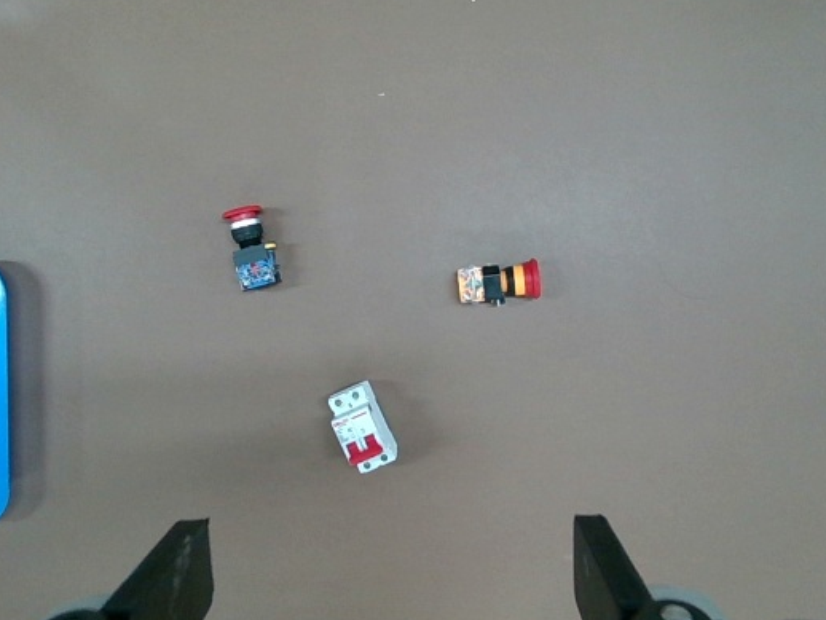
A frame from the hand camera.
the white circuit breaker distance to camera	21.6 inches
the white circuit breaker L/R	left
